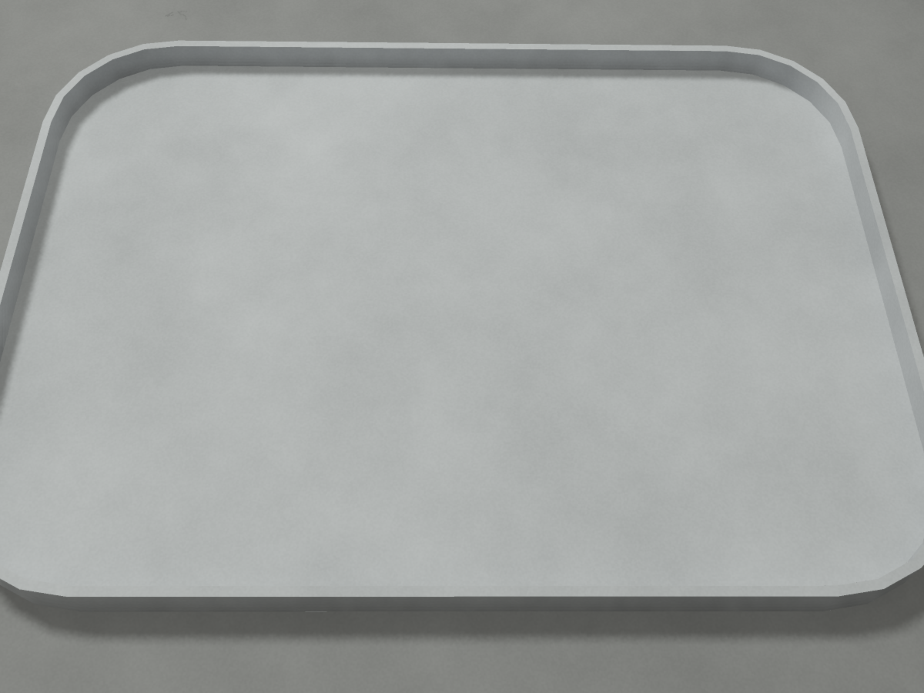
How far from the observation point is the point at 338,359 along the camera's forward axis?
32.5 cm

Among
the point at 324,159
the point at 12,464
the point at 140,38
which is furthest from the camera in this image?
the point at 140,38

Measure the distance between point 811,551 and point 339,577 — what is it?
13.3cm

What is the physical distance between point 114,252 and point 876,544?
25.5 centimetres

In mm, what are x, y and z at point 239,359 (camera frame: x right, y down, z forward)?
(-70, 4, 324)

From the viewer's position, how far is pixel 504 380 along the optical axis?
1.056 ft

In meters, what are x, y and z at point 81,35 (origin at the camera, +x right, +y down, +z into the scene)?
(-0.149, -0.122, 0.405)

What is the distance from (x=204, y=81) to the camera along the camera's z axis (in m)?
0.389

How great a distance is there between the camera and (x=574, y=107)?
385mm

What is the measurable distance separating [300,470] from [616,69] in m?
0.200

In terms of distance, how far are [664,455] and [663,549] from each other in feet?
0.097

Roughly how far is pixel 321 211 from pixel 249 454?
94 millimetres

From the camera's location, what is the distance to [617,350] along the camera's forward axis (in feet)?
1.078

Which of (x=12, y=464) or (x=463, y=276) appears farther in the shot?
(x=463, y=276)

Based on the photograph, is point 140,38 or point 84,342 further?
point 140,38

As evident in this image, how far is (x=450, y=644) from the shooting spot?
0.923 ft

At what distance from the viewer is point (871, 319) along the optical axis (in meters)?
0.337

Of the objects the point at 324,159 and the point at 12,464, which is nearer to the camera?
the point at 12,464

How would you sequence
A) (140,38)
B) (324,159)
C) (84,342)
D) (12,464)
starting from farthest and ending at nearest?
(140,38), (324,159), (84,342), (12,464)

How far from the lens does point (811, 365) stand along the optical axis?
32.7cm

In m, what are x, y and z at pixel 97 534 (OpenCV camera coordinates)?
(-0.103, 0.053, 0.293)

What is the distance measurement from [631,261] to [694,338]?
1.38 inches

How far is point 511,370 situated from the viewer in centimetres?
32.4
